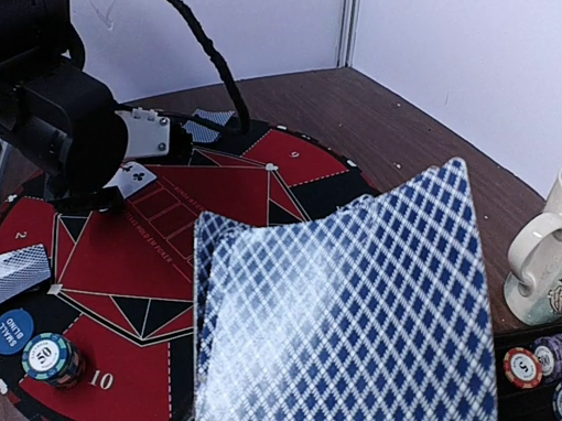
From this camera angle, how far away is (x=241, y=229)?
0.322 feet

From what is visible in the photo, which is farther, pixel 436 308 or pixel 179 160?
pixel 179 160

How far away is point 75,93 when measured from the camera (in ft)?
0.618

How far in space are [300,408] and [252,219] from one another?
330 millimetres

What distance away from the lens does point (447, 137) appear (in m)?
0.567

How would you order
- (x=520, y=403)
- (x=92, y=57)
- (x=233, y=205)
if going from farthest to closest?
(x=92, y=57)
(x=233, y=205)
(x=520, y=403)

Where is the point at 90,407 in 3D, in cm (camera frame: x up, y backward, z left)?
(-14.7, -22.9, 14.3)

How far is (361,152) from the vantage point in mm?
509

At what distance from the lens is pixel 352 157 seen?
0.499 metres

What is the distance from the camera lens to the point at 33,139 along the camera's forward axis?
0.645ft

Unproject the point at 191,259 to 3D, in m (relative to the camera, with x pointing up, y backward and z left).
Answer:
(-0.047, -0.348, 0.086)

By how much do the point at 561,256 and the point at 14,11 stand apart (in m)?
0.426

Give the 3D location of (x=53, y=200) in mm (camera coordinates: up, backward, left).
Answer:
(10, -305, 212)

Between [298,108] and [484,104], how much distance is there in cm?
30.9

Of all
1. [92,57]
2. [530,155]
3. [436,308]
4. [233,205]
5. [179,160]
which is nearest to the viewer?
[436,308]

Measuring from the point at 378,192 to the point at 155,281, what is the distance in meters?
0.273

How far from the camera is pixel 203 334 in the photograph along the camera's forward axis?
84 millimetres

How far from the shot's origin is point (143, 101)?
0.627 m

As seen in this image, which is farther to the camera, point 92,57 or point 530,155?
point 92,57

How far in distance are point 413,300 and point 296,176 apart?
394mm

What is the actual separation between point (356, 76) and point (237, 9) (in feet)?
0.926

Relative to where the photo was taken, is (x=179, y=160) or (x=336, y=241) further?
(x=179, y=160)

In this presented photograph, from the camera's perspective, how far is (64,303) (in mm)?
297
